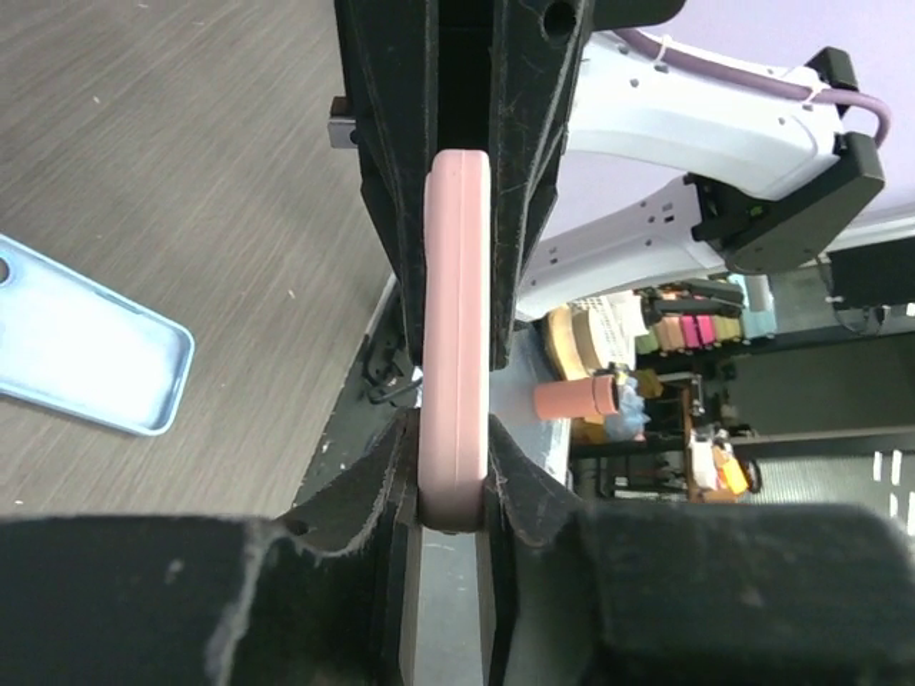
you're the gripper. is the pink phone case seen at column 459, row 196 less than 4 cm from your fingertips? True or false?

false

